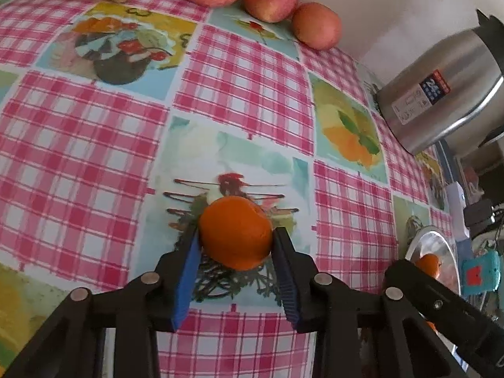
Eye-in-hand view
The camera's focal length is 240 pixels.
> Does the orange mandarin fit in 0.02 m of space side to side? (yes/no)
no
